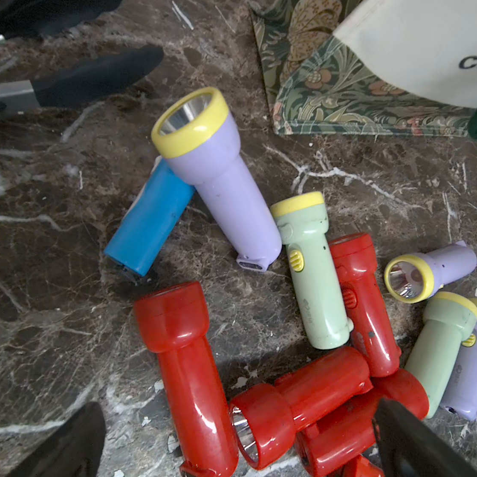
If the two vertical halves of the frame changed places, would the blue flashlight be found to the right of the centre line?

Yes.

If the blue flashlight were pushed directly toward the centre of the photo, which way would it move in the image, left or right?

Right.

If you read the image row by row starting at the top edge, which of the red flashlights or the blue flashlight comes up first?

The blue flashlight.

